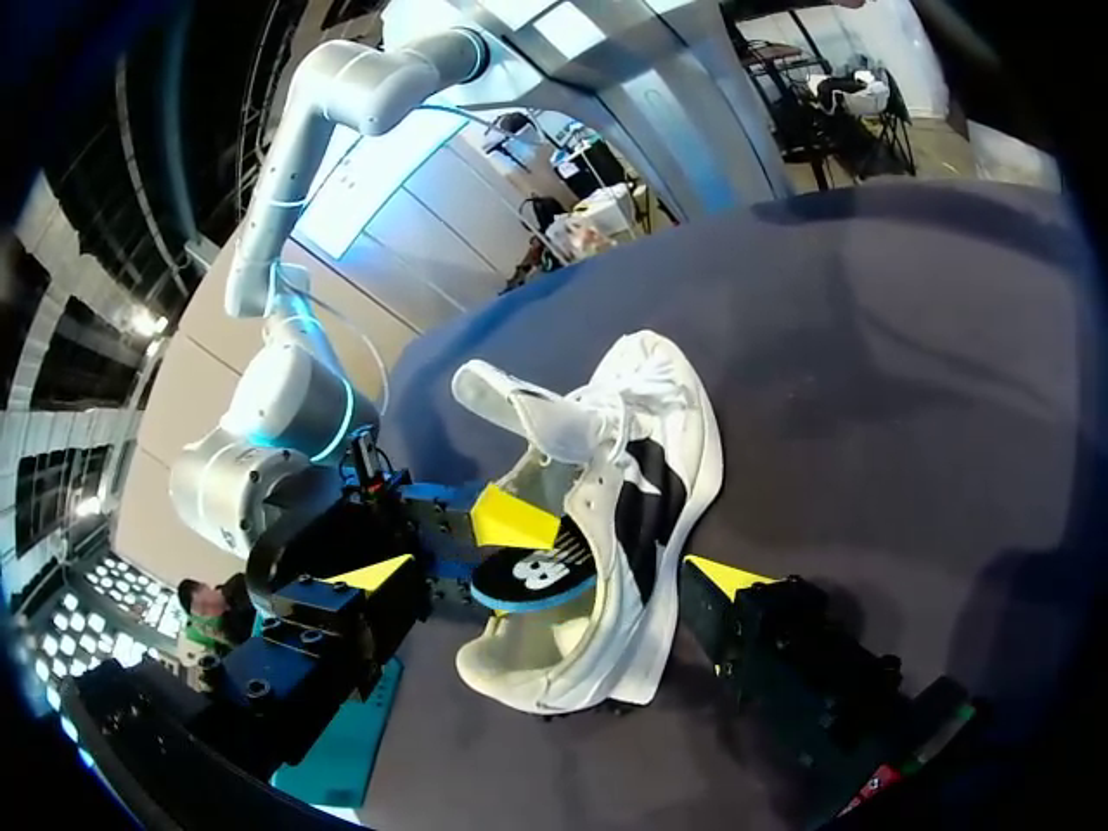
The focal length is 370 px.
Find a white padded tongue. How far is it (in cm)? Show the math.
Pixel: (563, 428)
Opposite edges: (454, 376), (597, 447)
Apparent size = sqrt((597 - 454)^2 + (447 - 376)^2) = 160 px
Actual size: about 8.1 cm
Depth = focal length * actual size / apparent size = 370 * 8.1 / 160 = 18.7 cm
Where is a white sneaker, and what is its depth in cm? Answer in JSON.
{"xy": [625, 457], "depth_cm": 20.3}
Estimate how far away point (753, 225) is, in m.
0.33
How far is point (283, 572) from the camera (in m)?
0.13
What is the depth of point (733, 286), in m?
0.32
